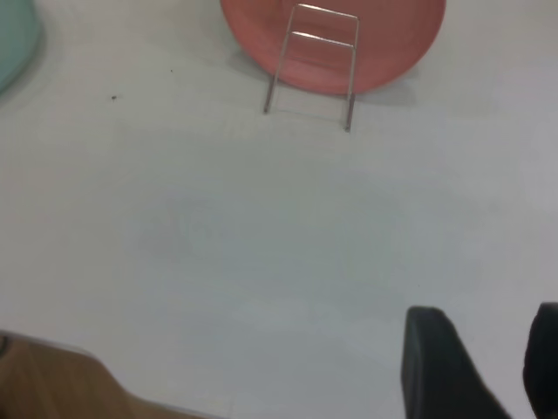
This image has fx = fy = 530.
Prompt: Find how much deeper the point at <40, 103> is than the point at <290, 311> in this image.
1) 3.3 inches
2) 6.6 inches
3) 4.7 inches
Response: 1)

Prompt: Camera distance of the point at <352, 380>?
1) 29.6 inches
2) 53.1 inches
3) 16.5 inches
4) 95.2 inches
Response: 3)

Prompt: how far the point at <292, 44> from the point at <546, 71>
1) 6.4 inches
2) 11.3 inches
3) 19.7 inches
Response: 2)

Prompt: is the point at <494, 86> further away than 50 inches from cam
1) Yes
2) No
Response: 2)

Prompt: distance from camera to the point at <271, 337>?
1) 50.3 inches
2) 29.2 inches
3) 17.0 inches
4) 86.4 inches
Response: 3)

Prompt: Depth to the point at <292, 44>, please.
1) 98.6 inches
2) 21.5 inches
3) 211.5 inches
4) 46.0 inches
Response: 2)

Prompt: Estimate the true distance between the point at <494, 86> and the point at <290, 311>.
1) 6.1 inches
2) 29.0 inches
3) 13.3 inches
4) 2.8 inches
Response: 3)

Prompt: Work out how far the point at <546, 71> is from the camera's viewpoint.
1) 6.9 inches
2) 12.7 inches
3) 42.8 inches
4) 23.3 inches
Response: 4)

